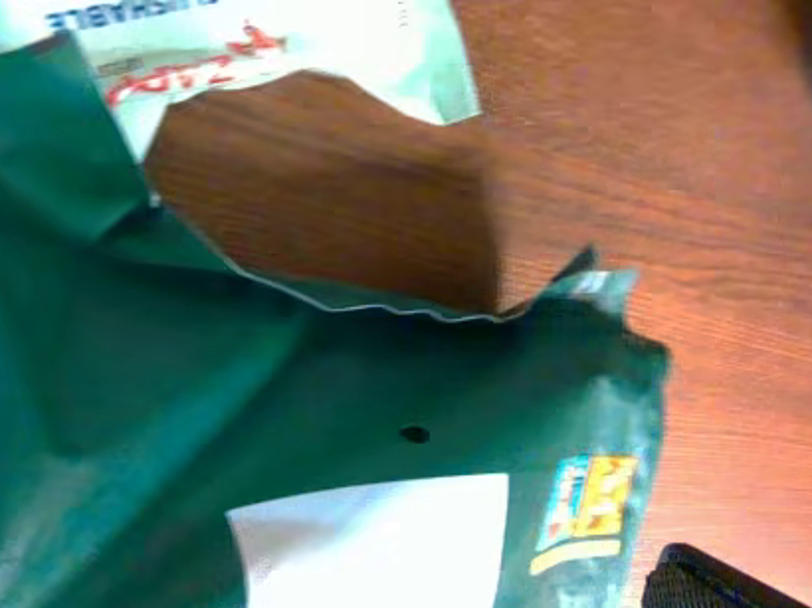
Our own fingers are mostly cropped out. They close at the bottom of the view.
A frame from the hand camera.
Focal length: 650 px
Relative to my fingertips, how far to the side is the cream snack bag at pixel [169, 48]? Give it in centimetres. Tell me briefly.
Something like 4.0 centimeters to the left.
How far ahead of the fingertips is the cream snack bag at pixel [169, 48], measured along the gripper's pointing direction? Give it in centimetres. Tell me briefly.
Looks like 10.2 centimeters.
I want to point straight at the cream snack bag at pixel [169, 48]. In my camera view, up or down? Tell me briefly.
Up, in the image.
